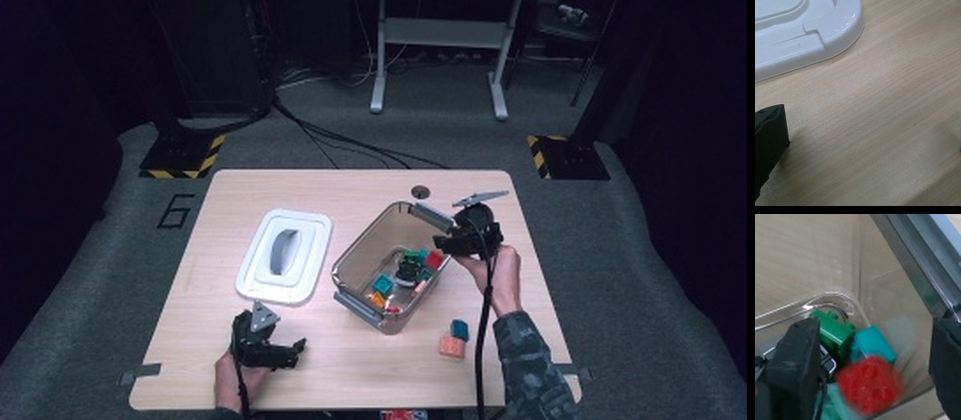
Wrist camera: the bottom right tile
At what distance from the camera does the red brick seen at (871,384) appear (centimeters)? Leave out the unit.
=> 20.4
If I drew a straight line from the spot at (871,319) to the red brick seen at (871,384), how long would it be (centimeters)? Leave out the unit.
=> 6.8
From the camera's point of view, which is nearer: the spot at (864,369) or the spot at (803,260)?
=> spot at (864,369)
So how far away from us is the spot at (829,292) in this picture (centimeters)? Leave out the unit.
=> 28.5
Depth-wise, which is further back, the spot at (871,319) or the spot at (894,223)?
=> spot at (871,319)
